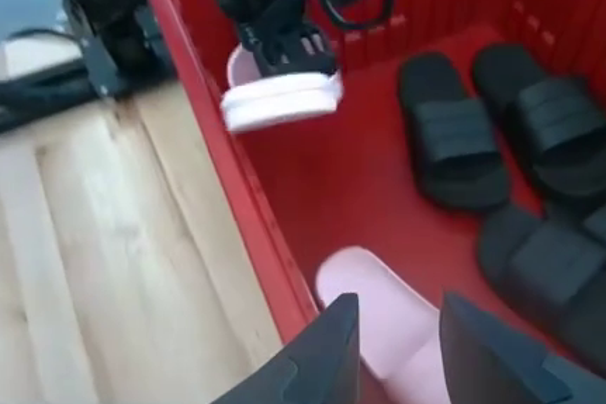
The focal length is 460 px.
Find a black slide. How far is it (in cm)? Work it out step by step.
Location: (460, 171)
Edges: (409, 147), (489, 120)
Size in the image = sqrt((489 - 409)^2 + (147 - 120)^2) = 84 px
Actual size: about 9.3 cm
Depth = focal length * actual size / size in the image = 460 * 9.3 / 84 = 50.9 cm
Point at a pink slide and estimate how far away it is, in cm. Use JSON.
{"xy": [398, 317], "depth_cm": 43.2}
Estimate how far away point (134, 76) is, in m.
0.612
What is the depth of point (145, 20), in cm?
60.6
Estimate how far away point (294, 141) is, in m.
0.576
